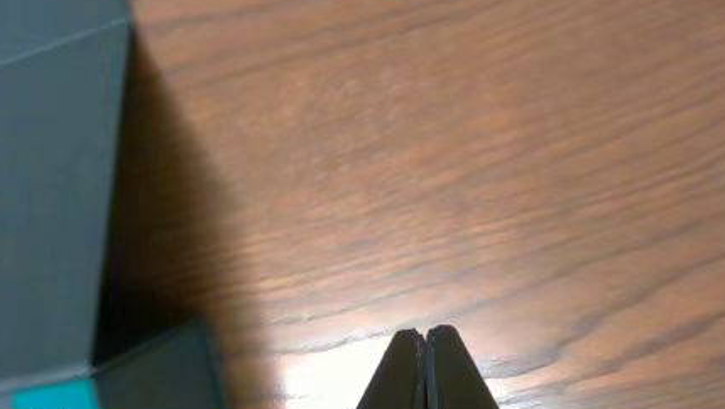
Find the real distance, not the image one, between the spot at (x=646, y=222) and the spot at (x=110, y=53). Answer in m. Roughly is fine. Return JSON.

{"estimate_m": 0.29}

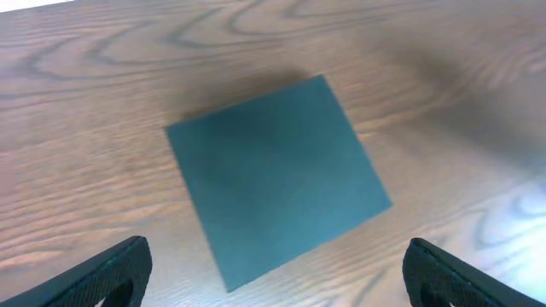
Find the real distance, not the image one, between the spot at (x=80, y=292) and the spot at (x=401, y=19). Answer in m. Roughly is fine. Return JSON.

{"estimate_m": 0.60}

